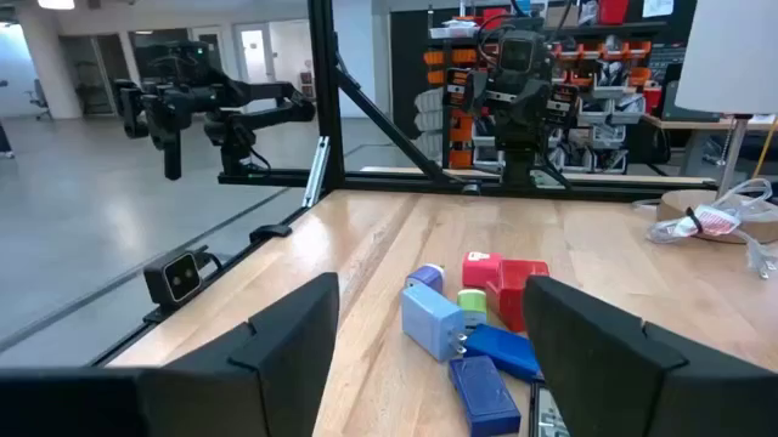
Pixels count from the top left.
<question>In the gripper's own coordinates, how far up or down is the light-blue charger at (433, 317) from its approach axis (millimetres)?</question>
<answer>down 133 millimetres</answer>
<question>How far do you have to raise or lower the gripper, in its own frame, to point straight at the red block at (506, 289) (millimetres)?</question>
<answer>down 134 millimetres</answer>
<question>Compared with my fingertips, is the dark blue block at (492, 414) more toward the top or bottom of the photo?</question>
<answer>bottom</answer>
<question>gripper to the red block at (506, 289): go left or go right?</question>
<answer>right</answer>
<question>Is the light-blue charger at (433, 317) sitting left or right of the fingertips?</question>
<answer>right</answer>
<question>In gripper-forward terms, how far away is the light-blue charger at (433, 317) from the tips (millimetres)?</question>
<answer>around 180 millimetres</answer>
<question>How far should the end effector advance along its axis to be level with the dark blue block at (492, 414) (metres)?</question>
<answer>around 0.106 metres</answer>
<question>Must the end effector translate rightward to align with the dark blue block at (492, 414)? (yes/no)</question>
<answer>yes</answer>
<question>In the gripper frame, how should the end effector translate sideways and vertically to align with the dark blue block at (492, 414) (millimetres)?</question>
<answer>right 58 millimetres, down 161 millimetres</answer>
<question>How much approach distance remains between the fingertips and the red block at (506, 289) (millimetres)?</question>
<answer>around 224 millimetres</answer>
